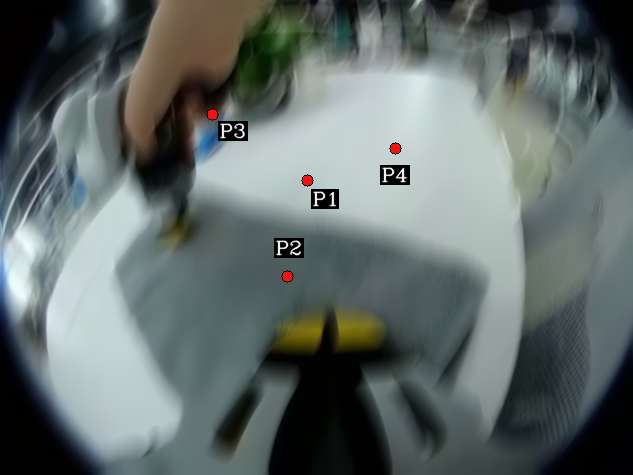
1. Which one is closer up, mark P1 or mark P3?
mark P3
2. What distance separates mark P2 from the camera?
around 5.6 inches
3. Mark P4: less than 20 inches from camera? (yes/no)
yes
